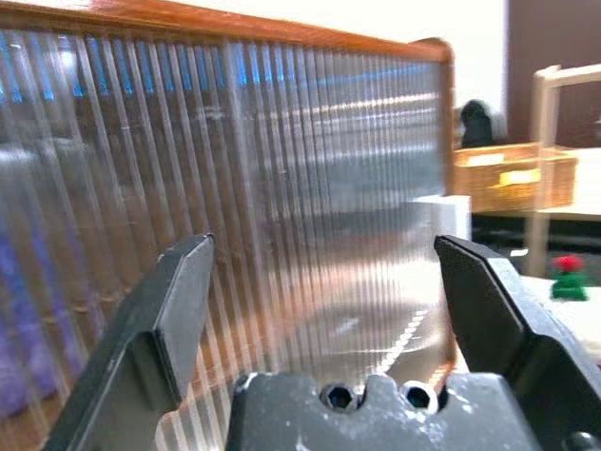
Measured from the camera, the farther of the spot at pixel (343, 166) and the spot at pixel (436, 143) is the spot at pixel (436, 143).
The direct distance between the spot at pixel (513, 334) and the spot at pixel (187, 101) works out to 145 millimetres.
The scene depth at the spot at pixel (187, 101) is 160 millimetres.
As far as I can tell, the spot at pixel (513, 334) is 71 millimetres from the camera.
The spot at pixel (393, 258) is farther from the camera than the spot at pixel (535, 333) by 227 millimetres.
From the lens, the spot at pixel (477, 247) is about 95 millimetres away.
The spot at pixel (477, 247) and the spot at pixel (436, 143) sit about 265 millimetres from each other.
Between the spot at pixel (393, 258) and the spot at pixel (343, 166), the distance is 96 millimetres.
